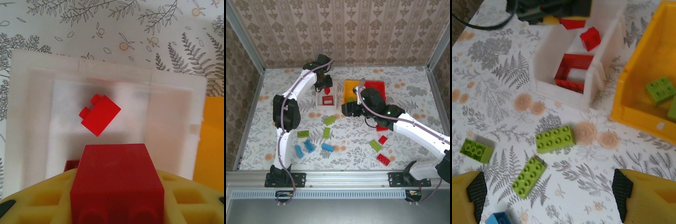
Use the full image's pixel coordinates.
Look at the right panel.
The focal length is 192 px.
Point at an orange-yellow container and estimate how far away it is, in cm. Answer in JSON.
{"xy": [633, 101], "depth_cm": 30.5}
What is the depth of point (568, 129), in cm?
31.4
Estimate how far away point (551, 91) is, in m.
0.33
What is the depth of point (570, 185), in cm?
29.7
